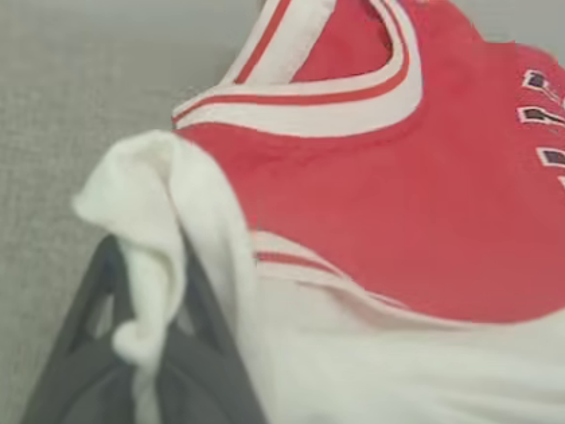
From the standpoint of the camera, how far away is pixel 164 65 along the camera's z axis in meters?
0.262

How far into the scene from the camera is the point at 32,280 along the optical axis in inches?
6.36

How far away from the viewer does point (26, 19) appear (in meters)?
0.255

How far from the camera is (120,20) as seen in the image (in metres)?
0.423
